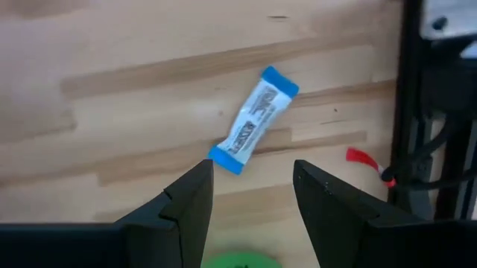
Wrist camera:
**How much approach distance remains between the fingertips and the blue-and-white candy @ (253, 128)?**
9.7 centimeters.

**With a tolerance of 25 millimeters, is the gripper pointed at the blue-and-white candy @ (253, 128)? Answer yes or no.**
Yes.

